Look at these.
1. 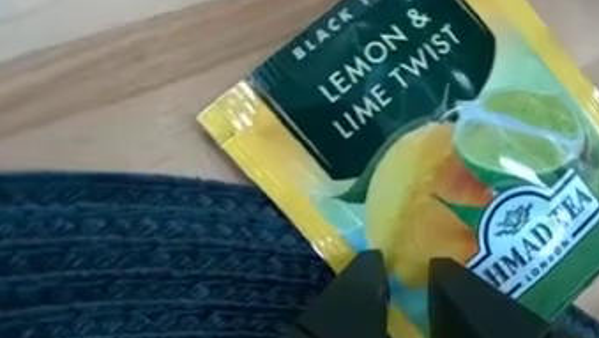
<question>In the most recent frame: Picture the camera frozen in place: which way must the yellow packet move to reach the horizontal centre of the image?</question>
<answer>Left</answer>
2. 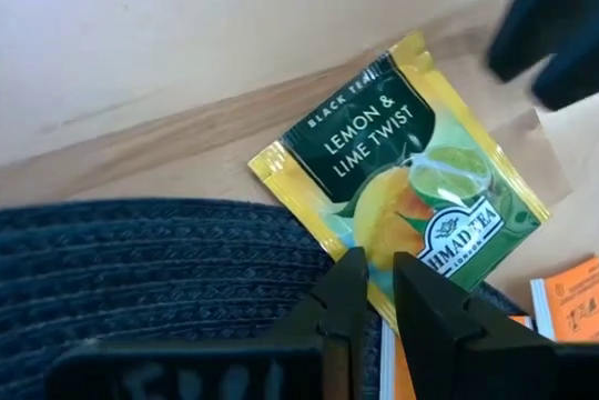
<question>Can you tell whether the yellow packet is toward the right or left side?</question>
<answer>Right</answer>
